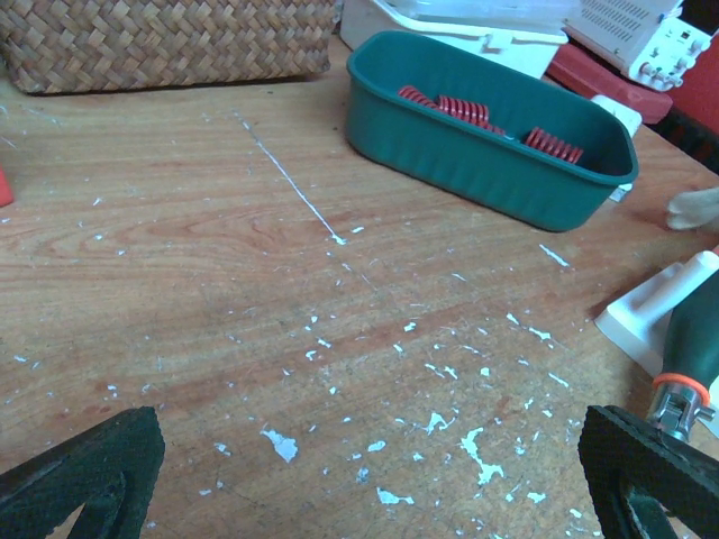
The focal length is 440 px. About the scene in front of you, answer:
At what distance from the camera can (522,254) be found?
0.334 m

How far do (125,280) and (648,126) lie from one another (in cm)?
73.3

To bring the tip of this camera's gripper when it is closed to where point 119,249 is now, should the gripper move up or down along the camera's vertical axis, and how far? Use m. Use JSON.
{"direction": "up", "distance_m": 0.048}

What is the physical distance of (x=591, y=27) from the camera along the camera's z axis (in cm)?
62.9

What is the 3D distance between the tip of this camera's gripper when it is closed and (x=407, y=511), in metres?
0.115

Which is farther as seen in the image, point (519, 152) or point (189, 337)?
point (519, 152)

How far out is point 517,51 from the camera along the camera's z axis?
1.714ft

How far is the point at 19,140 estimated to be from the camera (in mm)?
285

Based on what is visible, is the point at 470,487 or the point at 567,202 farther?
the point at 567,202

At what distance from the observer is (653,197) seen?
461 mm

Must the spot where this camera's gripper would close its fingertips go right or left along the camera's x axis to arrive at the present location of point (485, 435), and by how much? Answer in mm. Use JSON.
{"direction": "right", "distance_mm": 59}

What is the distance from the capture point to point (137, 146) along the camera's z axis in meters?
0.310

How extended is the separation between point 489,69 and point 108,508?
455 millimetres

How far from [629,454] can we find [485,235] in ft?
0.896

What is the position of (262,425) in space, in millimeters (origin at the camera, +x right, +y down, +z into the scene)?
(-47, 68, 198)

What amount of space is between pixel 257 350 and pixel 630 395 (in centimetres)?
22.1

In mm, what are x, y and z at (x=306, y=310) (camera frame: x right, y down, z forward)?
(-34, 20, 248)

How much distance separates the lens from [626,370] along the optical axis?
0.905ft

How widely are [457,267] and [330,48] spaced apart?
0.356 metres

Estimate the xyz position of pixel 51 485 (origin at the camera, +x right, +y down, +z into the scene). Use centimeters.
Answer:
(-4.7, 3.1, 6.5)

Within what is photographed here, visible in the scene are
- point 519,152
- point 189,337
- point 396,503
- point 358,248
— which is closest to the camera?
point 396,503

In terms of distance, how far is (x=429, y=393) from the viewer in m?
0.230

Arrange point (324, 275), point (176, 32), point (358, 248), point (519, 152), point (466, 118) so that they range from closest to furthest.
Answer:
point (324, 275) → point (358, 248) → point (519, 152) → point (176, 32) → point (466, 118)

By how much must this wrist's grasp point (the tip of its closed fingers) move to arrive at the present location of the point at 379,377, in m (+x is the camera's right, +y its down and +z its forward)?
(0.006, 0.020, 0.134)

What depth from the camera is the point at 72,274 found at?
8.92 inches

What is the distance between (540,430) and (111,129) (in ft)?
1.137
